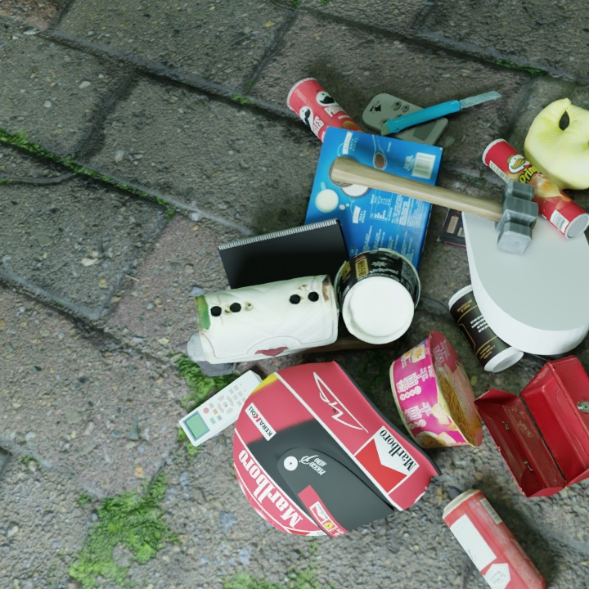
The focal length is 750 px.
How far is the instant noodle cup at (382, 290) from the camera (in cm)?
113.5
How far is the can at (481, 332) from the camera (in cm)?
115.9
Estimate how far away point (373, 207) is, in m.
1.203
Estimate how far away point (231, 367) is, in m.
1.169
